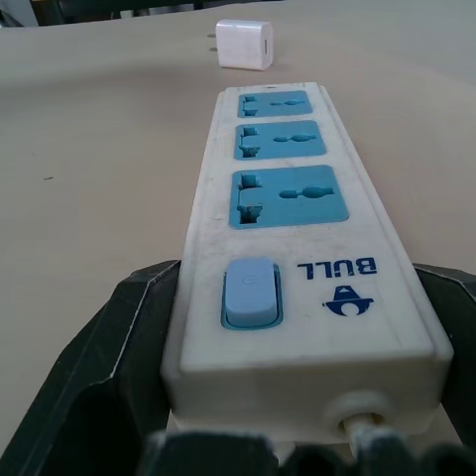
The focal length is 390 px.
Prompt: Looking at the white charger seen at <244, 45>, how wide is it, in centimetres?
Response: Close to 5.1 cm.

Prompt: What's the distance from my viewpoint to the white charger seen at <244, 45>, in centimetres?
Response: It's 33.9 cm away.

